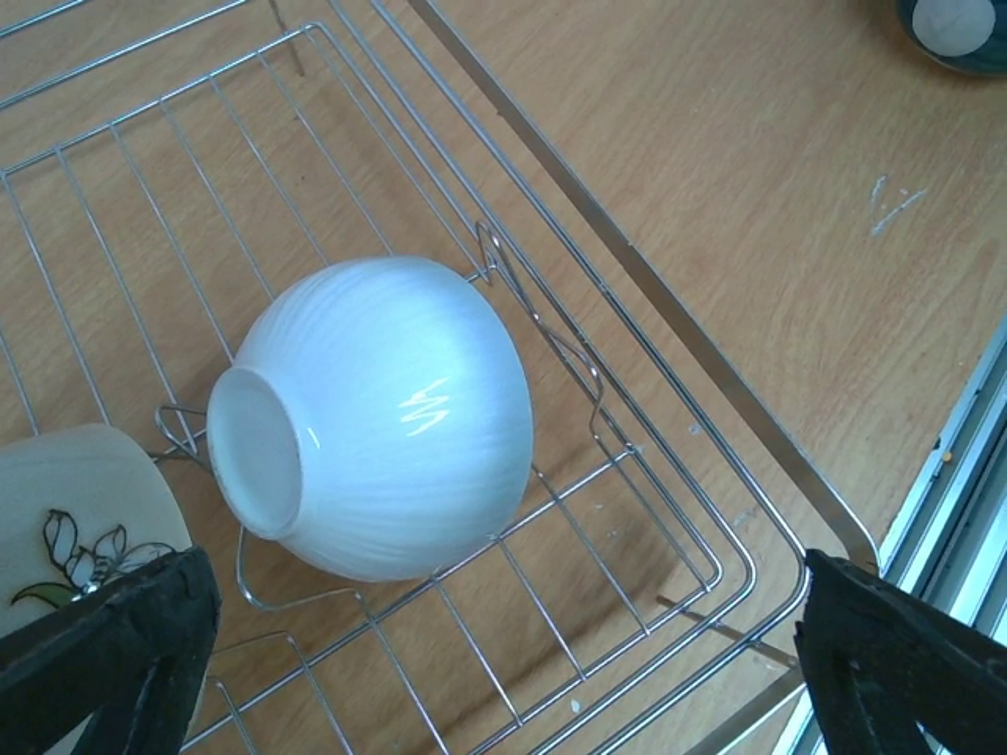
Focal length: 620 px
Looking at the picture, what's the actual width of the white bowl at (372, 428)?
About 10 cm.
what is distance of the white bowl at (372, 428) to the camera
It's about 17 cm away.
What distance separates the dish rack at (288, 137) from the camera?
That's 36 cm.
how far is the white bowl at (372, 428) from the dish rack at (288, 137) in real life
Around 25 cm.
